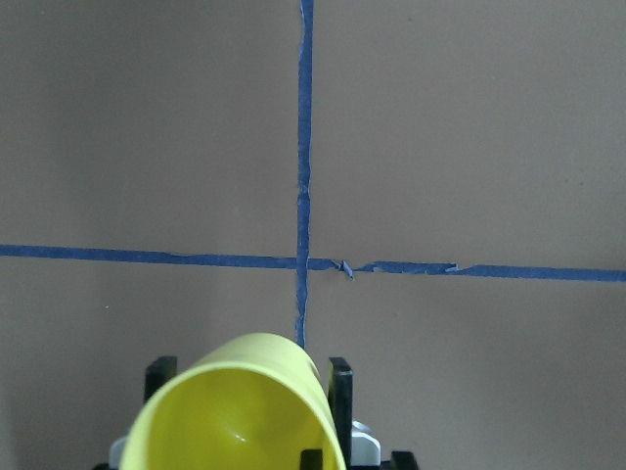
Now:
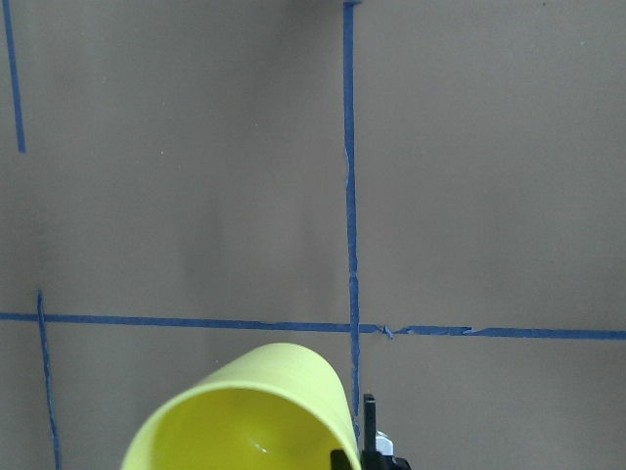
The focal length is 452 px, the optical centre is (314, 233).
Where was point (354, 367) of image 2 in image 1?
[299, 315]
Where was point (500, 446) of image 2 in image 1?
[476, 411]
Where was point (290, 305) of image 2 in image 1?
[213, 232]
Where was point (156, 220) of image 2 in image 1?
[12, 100]
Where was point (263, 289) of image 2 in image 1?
[176, 208]
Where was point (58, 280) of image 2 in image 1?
out of view
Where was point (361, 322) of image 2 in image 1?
[311, 256]
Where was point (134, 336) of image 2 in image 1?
out of view
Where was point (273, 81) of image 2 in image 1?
out of view
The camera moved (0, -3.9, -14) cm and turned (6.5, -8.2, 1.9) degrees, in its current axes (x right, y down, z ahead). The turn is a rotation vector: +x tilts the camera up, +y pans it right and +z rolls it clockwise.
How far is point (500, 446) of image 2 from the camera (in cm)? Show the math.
In image 1: (476, 411)
Lens distortion: small
With the camera's turn undone = (476, 411) rotated by (-6.5, 8.2, -1.9) degrees = (573, 481)
Parallax in x = 573 - 500 = 73 px
Pixels from centre = 573 - 314 = 259 px
Depth = (focal length * move right - pixels from centre * move ahead) / parallax = (452 * 0 - 259 * (-14)) / 73 = (0 - (-3626)) / 73 = 3626 / 73 = 49.7 cm
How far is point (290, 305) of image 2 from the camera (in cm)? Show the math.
In image 1: (213, 232)
Lens distortion: small
With the camera's turn undone = (213, 232) rotated by (-6.5, 8.2, -1.9) degrees = (280, 285)
Parallax in y = 285 - 305 = -20 px
Pixels from centre = 285 - 233 = 52 px
Depth = (focal length * move down - pixels from centre * move ahead) / parallax = (452 * (-3.9) - 52 * (-14)) / (-20) = (-1762.8 - (-728)) / (-20) = -1034.8 / (-20) = 51.7 cm
